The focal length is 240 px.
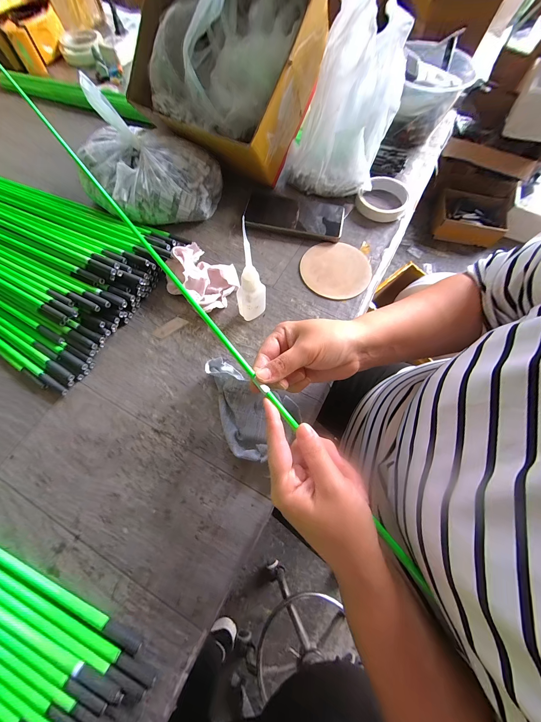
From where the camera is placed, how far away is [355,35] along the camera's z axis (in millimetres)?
306

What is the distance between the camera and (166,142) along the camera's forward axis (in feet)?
1.211

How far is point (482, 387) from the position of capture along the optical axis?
0.180 m

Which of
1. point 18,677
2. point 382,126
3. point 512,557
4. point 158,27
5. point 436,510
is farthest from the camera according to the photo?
point 382,126

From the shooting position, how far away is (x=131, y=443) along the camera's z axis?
0.285 meters

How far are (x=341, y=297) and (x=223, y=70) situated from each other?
357 millimetres

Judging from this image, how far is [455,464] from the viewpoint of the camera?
17.5cm

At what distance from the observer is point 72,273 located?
12.47 inches

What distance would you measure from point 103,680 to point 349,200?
0.657 m

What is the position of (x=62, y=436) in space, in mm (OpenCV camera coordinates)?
(-243, 88, 286)

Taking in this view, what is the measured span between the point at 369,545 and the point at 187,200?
466 mm

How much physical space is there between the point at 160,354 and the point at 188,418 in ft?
0.313

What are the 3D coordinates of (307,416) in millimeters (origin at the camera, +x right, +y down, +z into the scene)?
(44, 67, 295)

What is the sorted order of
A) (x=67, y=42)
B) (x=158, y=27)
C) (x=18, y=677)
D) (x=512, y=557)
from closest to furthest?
(x=512, y=557) → (x=18, y=677) → (x=158, y=27) → (x=67, y=42)

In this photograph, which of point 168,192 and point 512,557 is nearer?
point 512,557

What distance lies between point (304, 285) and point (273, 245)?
9.1cm

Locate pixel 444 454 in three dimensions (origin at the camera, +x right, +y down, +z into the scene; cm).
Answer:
(13.0, 7.0, 18.4)

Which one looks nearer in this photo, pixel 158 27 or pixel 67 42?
pixel 158 27

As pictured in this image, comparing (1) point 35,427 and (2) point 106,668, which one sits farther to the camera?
(1) point 35,427

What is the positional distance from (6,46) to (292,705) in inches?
55.13

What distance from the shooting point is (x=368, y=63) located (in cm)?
33.3

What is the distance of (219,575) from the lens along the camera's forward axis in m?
0.242

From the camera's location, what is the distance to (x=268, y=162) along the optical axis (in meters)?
0.390
